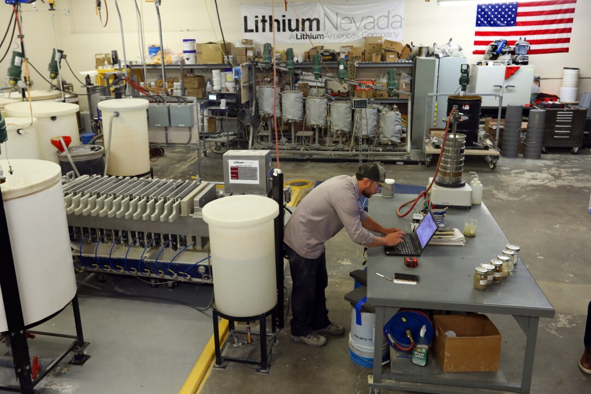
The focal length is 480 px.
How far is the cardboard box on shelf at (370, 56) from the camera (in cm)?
872.7
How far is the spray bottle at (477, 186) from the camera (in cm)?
351.6
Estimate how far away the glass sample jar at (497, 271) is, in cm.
243.9
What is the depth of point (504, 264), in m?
2.494
